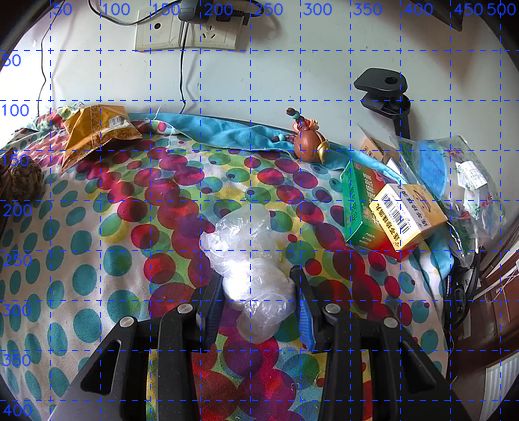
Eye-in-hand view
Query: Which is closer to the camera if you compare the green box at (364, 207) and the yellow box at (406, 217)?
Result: the yellow box
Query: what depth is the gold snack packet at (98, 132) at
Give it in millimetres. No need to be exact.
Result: 177 millimetres
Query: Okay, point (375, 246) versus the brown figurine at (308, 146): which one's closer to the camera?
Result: point (375, 246)
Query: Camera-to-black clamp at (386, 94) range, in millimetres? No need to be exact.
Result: 181 millimetres
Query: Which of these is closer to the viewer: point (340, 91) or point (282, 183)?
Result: point (282, 183)
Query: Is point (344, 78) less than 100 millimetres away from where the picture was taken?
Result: no
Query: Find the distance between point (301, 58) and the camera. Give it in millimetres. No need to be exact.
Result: 219 millimetres
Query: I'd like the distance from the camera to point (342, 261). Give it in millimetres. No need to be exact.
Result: 155 millimetres
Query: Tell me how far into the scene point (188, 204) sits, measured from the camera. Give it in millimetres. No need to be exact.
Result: 163 millimetres
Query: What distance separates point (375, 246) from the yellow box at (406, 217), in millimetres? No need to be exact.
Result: 46 millimetres
